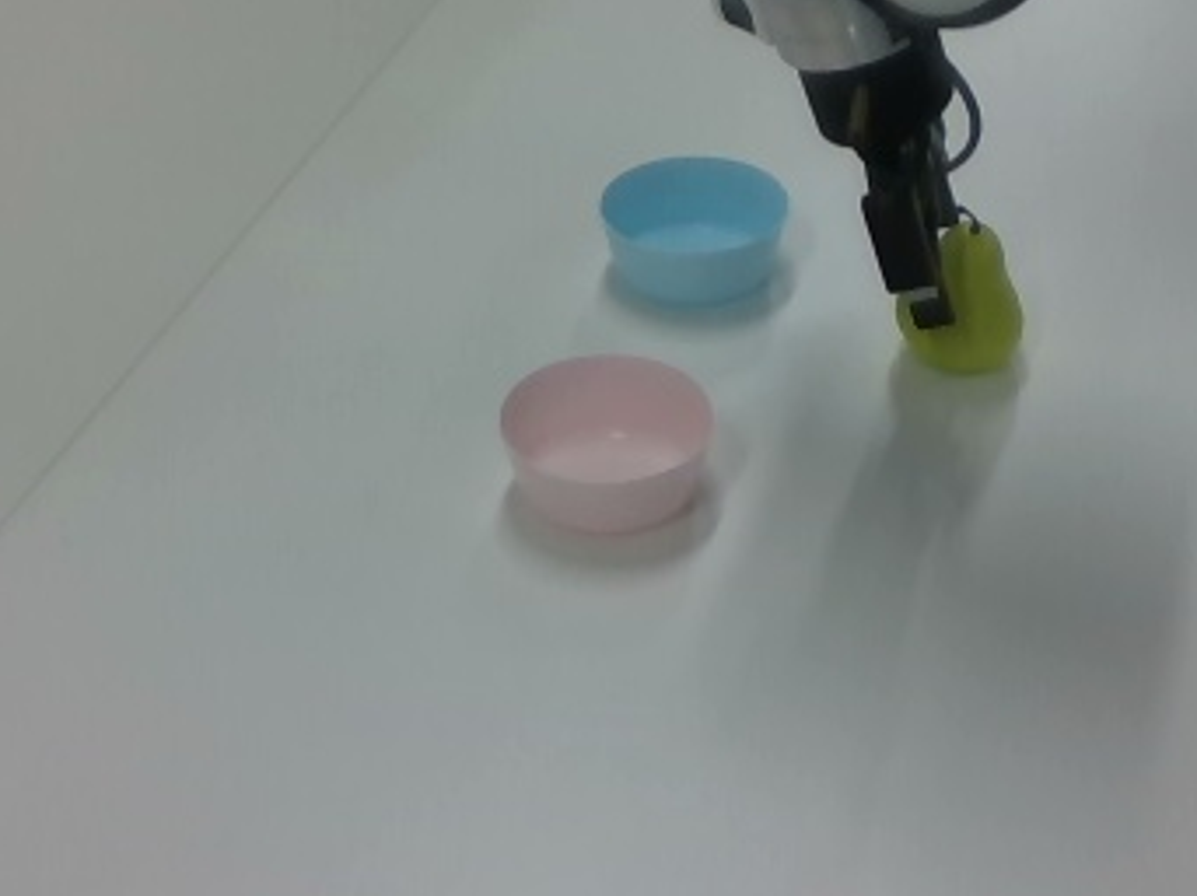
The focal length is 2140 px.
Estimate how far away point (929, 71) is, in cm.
110.0
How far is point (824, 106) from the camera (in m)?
1.12
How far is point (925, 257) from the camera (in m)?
1.11
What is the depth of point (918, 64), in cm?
109.4
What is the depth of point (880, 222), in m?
1.11
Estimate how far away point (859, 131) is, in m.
1.11
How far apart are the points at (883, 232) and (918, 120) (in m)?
0.06
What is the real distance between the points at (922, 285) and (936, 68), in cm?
11.3
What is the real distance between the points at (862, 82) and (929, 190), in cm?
7.4
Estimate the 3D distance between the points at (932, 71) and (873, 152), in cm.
5.1
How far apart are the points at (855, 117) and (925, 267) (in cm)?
8.7
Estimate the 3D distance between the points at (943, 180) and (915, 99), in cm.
12.6
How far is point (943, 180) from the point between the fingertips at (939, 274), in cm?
5.5
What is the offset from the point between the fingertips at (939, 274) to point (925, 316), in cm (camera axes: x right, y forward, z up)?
-1.9, -4.9, -2.6
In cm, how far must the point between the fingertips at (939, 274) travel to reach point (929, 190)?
8.4
